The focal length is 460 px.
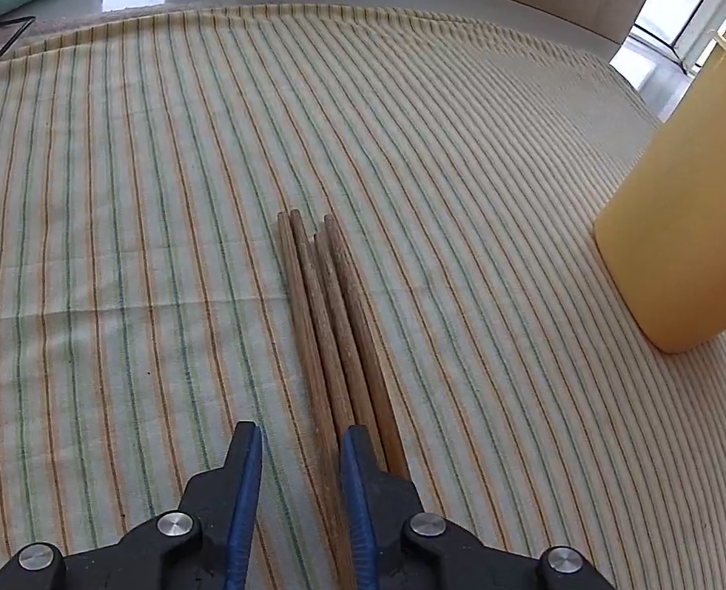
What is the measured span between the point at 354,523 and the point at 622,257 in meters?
0.20

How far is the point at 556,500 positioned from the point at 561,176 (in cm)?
18.8

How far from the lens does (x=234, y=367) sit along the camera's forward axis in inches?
5.23

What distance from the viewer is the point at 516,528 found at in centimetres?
13.3

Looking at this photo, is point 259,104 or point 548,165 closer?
point 259,104

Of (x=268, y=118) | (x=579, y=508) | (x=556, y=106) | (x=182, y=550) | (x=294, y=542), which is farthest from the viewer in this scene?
(x=556, y=106)

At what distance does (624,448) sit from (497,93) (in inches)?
9.31

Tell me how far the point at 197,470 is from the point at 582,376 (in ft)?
0.50

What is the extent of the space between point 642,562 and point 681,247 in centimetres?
13.6

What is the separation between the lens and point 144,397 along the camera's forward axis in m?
0.12

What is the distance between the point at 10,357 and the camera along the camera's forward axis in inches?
4.29

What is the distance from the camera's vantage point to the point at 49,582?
1.91 inches

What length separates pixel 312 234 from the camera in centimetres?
17.0

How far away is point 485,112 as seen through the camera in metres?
0.26

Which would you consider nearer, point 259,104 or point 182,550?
point 182,550

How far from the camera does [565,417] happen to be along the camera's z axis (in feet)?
0.53

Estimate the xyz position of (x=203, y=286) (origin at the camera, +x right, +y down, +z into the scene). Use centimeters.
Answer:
(-5.2, -0.3, 14.4)

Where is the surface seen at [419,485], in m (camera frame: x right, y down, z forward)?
(0.019, 0.058, 0.131)

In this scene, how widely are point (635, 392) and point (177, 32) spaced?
1.024 ft

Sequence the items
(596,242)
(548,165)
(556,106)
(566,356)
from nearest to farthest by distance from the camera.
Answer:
(566,356), (596,242), (548,165), (556,106)

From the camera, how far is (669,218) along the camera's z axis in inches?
6.92

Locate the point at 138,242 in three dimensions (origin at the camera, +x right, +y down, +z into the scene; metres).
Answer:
(-0.077, -0.019, 0.144)

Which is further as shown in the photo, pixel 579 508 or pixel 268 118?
pixel 268 118
